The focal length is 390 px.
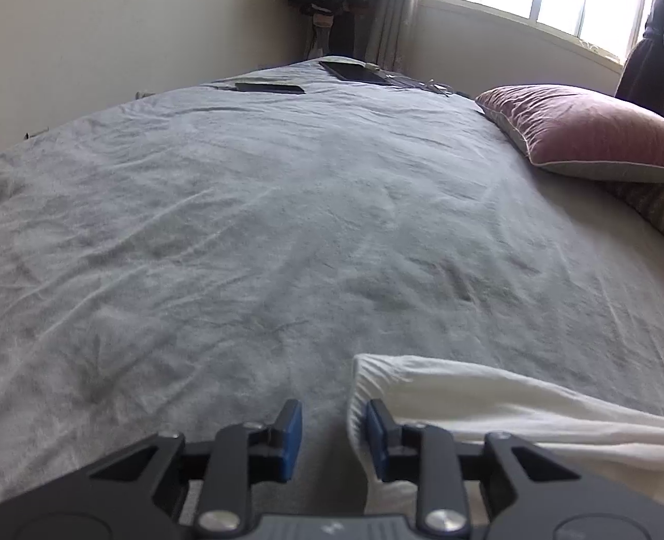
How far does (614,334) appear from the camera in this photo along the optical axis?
0.894ft

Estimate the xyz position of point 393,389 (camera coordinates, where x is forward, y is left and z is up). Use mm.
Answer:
(173, -29, -55)

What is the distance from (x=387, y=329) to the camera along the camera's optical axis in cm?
24.1

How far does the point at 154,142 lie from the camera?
0.470 m

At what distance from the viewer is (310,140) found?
0.529m

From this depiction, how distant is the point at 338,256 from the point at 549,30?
7.987 feet

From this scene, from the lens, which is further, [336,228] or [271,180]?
[271,180]

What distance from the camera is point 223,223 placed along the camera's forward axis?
318 mm

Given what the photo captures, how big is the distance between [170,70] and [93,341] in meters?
1.600

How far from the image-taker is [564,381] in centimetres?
21.9

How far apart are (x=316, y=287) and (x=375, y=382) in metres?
0.105

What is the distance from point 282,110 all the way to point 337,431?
64.0cm

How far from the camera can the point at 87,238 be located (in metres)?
0.283

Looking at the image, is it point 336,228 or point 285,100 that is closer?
point 336,228

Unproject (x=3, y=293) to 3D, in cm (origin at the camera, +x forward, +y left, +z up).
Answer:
(21.9, 25.3, -0.8)

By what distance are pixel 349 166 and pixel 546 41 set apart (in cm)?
218.1

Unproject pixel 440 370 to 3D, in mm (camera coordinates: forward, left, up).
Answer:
(178, -53, -48)

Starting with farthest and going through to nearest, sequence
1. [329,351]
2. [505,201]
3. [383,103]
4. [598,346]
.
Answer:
1. [383,103]
2. [505,201]
3. [598,346]
4. [329,351]

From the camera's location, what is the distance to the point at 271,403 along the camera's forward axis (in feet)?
0.610

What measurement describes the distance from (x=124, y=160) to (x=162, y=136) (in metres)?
0.094

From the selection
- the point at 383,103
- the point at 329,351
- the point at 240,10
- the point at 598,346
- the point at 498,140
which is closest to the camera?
the point at 329,351

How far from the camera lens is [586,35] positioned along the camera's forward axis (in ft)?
5.544

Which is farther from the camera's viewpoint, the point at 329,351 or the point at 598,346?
the point at 598,346
